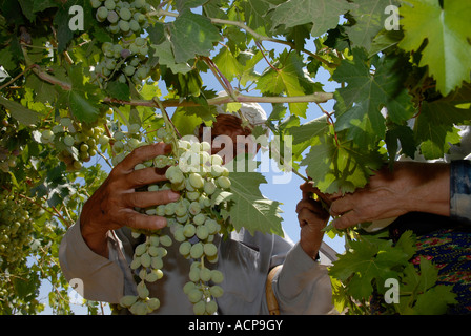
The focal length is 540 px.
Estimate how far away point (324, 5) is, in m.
0.601
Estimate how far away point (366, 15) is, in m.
0.604
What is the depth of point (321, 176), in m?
0.721
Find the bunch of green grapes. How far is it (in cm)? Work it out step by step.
Pixel: (183, 225)
Edge pixels: (187, 141), (193, 311)
Size in the image = √((193 - 187)² + (311 - 141)²) = 170 px
Physical size ≈ 20.7 cm
Distance from the camera = focal length × physical size / size in the image = 540 × 20.7 / 170 = 65.8 cm
